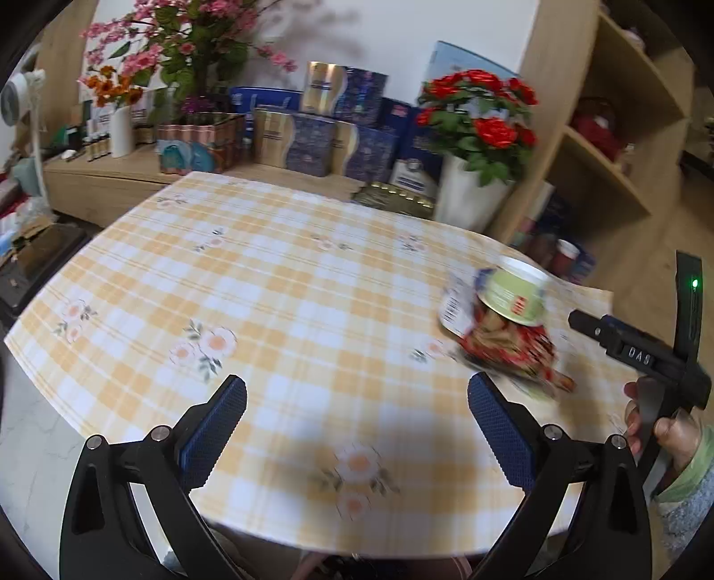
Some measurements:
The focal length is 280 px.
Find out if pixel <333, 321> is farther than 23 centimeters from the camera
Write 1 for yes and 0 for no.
1
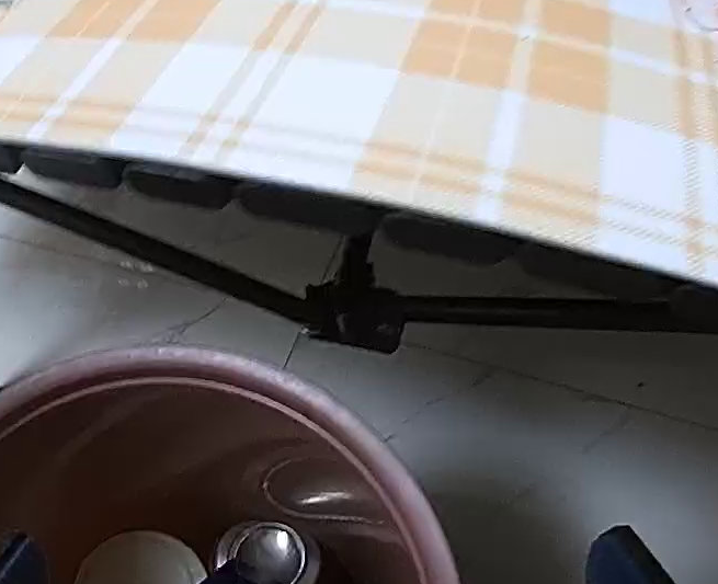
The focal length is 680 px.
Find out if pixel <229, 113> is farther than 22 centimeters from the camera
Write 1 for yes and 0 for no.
0
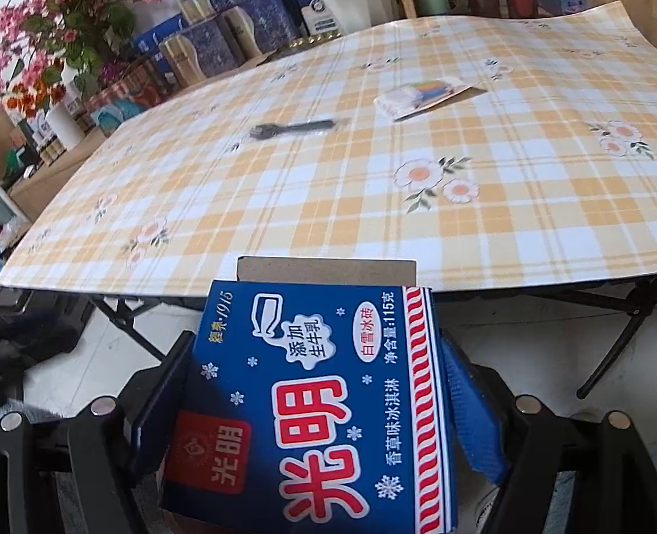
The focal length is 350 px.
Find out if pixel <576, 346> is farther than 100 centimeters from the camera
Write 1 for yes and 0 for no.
0
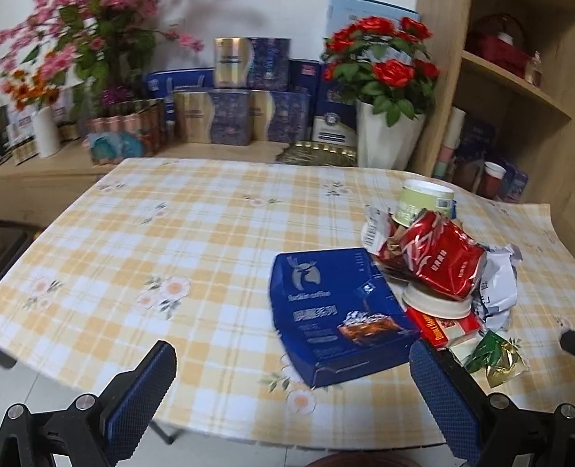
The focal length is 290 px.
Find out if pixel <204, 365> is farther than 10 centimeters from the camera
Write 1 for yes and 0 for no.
1
